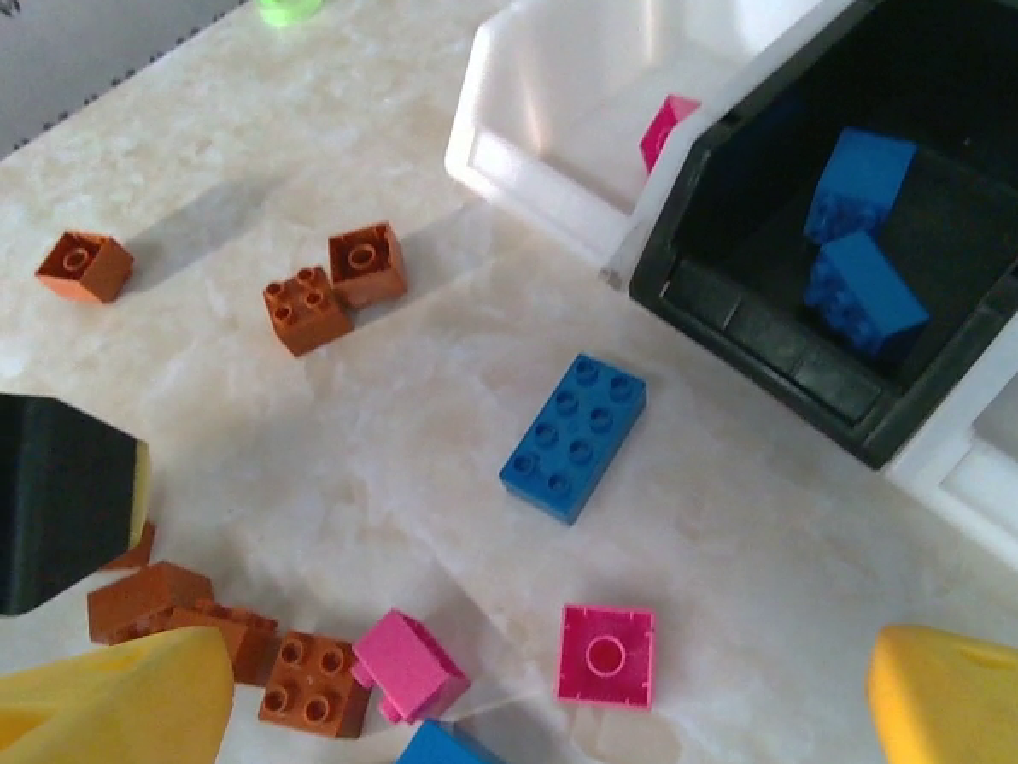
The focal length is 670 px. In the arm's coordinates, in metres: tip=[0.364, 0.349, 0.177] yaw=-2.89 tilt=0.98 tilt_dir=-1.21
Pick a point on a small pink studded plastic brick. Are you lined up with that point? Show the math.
Small pink studded plastic brick: at (608, 652)
Where the gripper would land, going straight down: (620, 739)
Gap right in the picture ≈ -0.002 m
Gap up in the picture ≈ 0.025 m
Picture right, in the arm's axes = (cos(yaw), sin(yaw)) = (cos(-2.89), sin(-2.89)) = (-0.969, -0.249)
Picture up, in the arm's axes = (-sin(yaw), cos(yaw)) = (0.249, -0.969)
Move = gap right × picture right + gap up × picture up = -0.002 × (-0.969, -0.249) + 0.025 × (0.249, -0.969) = (0.008, -0.024) m
Target = tip + move = (0.364, 0.349) + (0.008, -0.024) = (0.372, 0.325) m
Length of the move = √(0.008² + (-0.024)²) = 0.025 m
Lined up (within 0.02 m)? 0.025 ≥ 0.02, so no
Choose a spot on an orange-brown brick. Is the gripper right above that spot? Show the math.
Orange-brown brick: at (313, 694)
Where the gripper would land, going straight down: (620, 739)
Gap right in the picture ≈ -0.106 m
Gap up in the picture ≈ 0.013 m
Picture right, in the arm's axes = (cos(yaw), sin(yaw)) = (cos(-2.89), sin(-2.89)) = (-0.969, -0.249)
Picture up, in the arm's axes = (-sin(yaw), cos(yaw)) = (0.249, -0.969)
Move = gap right × picture right + gap up × picture up = -0.106 × (-0.969, -0.249) + 0.013 × (0.249, -0.969) = (0.106, 0.014) m
Target = tip + move = (0.364, 0.349) + (0.106, 0.014) = (0.470, 0.363) m
Length of the move = √(0.106² + 0.014²) = 0.107 m
Lined up (within 0.02 m)? 0.107 ≥ 0.02, so no
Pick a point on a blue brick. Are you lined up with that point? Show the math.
Blue brick: at (559, 460)
Where the gripper would land, going straight down: (620, 739)
Gap right in the picture ≈ -0.017 m
Gap up in the picture ≈ 0.097 m
Picture right, in the arm's axes = (cos(yaw), sin(yaw)) = (cos(-2.89), sin(-2.89)) = (-0.969, -0.249)
Picture up, in the arm's axes = (-sin(yaw), cos(yaw)) = (0.249, -0.969)
Move = gap right × picture right + gap up × picture up = -0.017 × (-0.969, -0.249) + 0.097 × (0.249, -0.969) = (0.041, -0.090) m
Target = tip + move = (0.364, 0.349) + (0.041, -0.090) = (0.405, 0.259) m
Length of the move = √(0.041² + (-0.090)²) = 0.099 m
Lined up (within 0.02 m)? 0.099 ≥ 0.02, so no
